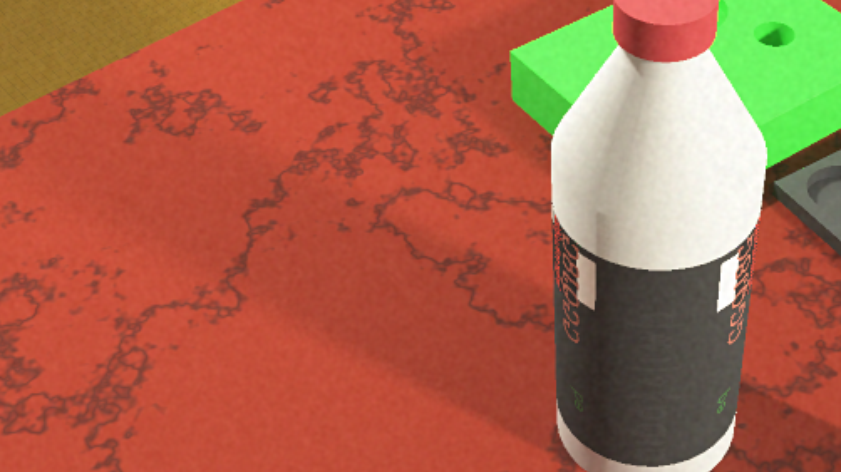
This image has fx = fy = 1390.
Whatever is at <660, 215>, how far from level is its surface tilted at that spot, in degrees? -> 62
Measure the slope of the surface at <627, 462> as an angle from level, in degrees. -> 89
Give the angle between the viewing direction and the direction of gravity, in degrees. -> 45
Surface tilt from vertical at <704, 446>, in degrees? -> 1
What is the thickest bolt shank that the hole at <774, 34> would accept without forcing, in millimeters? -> 19
